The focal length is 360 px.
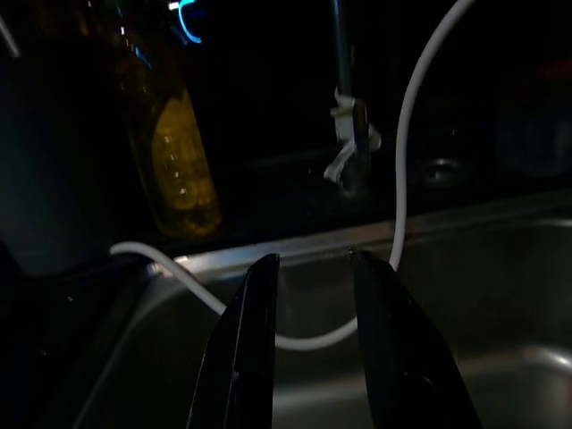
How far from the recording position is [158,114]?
374mm

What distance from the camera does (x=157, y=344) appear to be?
0.34 metres

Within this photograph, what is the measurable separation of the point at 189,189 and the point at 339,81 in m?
0.20

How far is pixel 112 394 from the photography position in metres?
0.28

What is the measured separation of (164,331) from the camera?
0.35m

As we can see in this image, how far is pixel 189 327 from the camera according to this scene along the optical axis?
0.37 meters

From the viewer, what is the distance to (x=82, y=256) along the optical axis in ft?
1.24

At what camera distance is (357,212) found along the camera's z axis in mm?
402

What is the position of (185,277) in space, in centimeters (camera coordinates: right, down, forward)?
(-10.6, 7.1, 37.1)

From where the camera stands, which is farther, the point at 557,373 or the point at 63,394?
the point at 557,373

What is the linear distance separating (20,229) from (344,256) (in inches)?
12.87

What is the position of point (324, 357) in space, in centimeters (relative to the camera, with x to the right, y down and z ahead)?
(4.2, 16.8, 40.5)

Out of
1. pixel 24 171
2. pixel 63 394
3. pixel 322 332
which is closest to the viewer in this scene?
pixel 63 394

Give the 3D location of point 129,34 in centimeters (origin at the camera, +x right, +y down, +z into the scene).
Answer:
(-15.1, -16.5, 33.9)

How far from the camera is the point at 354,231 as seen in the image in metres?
0.39

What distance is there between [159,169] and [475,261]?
1.164ft

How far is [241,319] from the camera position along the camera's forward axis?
7.5 centimetres

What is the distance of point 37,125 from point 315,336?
35.2cm

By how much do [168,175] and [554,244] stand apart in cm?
40.9

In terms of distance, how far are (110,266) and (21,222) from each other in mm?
91

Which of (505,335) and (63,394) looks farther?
(505,335)

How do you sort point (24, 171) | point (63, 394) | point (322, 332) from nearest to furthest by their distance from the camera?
1. point (63, 394)
2. point (24, 171)
3. point (322, 332)
